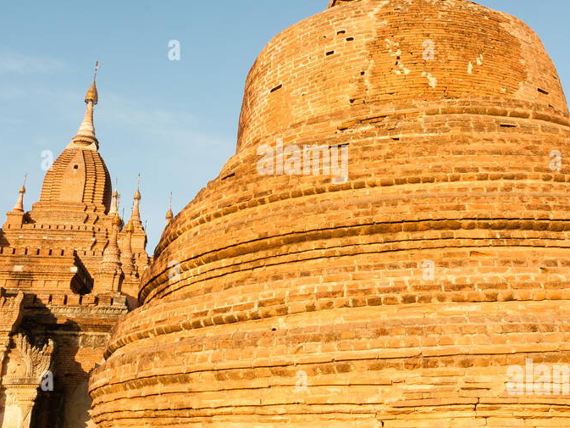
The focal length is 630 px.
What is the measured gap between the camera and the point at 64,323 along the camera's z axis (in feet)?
63.6

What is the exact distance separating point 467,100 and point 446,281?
341 centimetres

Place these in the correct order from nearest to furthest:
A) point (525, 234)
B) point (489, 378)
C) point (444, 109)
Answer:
point (489, 378) → point (525, 234) → point (444, 109)

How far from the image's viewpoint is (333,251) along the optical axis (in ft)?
23.5

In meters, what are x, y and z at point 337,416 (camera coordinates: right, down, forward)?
(0.48, 1.83, 5.70)

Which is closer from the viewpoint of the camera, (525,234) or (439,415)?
(439,415)

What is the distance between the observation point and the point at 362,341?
571 centimetres

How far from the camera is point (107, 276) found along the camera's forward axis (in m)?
21.9

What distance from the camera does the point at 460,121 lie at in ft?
26.5

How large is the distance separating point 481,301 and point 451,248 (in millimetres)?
886

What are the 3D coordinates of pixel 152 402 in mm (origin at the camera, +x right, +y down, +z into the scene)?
(-1453, 2057, 6963)

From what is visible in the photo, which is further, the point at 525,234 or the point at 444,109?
the point at 444,109

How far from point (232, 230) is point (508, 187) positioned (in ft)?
11.1

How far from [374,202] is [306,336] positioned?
1906 millimetres

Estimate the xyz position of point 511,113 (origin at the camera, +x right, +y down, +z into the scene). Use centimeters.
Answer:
(316, -141, 864)

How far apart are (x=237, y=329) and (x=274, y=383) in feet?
2.78

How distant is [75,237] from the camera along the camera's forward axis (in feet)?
104

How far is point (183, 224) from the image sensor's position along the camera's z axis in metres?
9.06

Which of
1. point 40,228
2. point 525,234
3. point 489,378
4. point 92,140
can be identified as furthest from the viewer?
point 92,140

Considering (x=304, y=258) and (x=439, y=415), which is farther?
(x=304, y=258)

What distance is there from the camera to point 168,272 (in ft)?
29.0

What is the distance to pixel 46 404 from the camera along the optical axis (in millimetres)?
17920

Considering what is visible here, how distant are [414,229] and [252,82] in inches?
225
